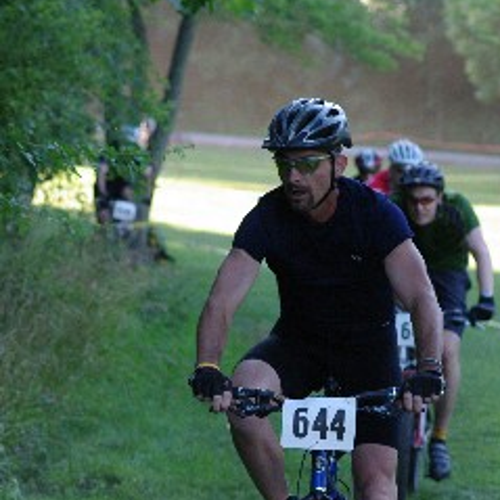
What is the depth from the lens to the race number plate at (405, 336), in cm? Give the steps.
Edges: (401, 310), (406, 368)
Actual size parallel to the image plane ≈ 32.5 cm
Apparent size = sqrt((406 - 401)^2 + (368 - 310)^2) = 58 px
Focal length ≈ 3740 px
Depth = focal length * actual size / apparent size = 3740 * 32.5 / 58 = 2095.7 cm
